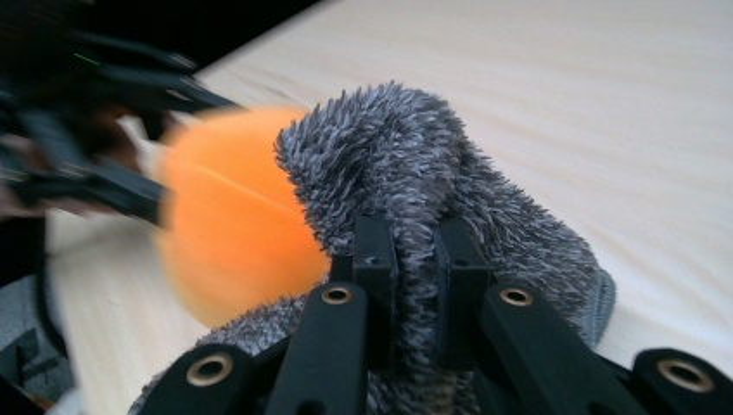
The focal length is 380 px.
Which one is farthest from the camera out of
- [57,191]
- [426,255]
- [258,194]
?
[57,191]

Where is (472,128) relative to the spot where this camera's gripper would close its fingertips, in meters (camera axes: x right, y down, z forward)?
(0.072, -0.066, 0.173)

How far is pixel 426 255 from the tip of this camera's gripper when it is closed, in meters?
0.027

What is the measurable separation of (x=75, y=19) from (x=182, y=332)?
0.583 feet

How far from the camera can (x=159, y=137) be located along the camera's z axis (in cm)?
23.8

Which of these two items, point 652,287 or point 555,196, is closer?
point 652,287

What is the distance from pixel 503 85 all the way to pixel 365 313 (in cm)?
30.1

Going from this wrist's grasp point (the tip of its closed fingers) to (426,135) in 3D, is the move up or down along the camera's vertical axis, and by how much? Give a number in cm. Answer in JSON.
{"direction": "up", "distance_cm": 2.6}

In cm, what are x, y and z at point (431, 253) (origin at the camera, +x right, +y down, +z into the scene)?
(1.5, 1.1, 8.6)

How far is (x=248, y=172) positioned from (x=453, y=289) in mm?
90

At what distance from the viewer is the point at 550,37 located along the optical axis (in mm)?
352

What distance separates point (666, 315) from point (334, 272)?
0.161 meters

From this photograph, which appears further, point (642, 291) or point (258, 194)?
point (642, 291)

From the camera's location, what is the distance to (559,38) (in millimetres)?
344

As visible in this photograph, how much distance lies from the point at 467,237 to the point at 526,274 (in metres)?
0.032

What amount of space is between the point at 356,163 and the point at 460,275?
0.150 ft

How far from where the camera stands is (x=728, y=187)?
0.195 metres

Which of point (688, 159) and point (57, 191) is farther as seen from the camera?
point (688, 159)

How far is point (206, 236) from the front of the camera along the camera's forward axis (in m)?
0.136

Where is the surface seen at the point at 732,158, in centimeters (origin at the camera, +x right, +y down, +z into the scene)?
(20.3, -2.7, 20.8)

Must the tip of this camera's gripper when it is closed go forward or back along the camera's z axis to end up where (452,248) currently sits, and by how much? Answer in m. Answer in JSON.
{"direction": "back", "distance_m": 0.033}

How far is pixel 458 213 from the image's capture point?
0.100m

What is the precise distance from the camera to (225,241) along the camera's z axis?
131 millimetres

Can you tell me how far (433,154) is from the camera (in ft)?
0.322

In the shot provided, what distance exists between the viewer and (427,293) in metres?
0.082

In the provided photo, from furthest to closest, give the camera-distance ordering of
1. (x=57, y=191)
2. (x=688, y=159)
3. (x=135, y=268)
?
(x=135, y=268), (x=688, y=159), (x=57, y=191)

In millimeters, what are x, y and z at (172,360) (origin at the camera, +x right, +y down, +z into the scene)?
(-110, 87, 212)
